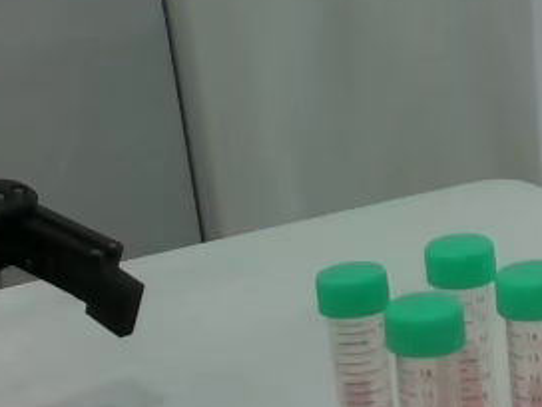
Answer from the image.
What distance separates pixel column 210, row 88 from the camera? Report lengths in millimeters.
1681
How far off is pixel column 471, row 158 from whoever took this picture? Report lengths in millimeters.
1133
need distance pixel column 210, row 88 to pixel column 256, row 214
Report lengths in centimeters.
19.0
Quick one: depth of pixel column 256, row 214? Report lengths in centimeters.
164.0
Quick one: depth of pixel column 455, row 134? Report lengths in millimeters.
1148
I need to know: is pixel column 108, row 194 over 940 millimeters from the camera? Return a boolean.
true
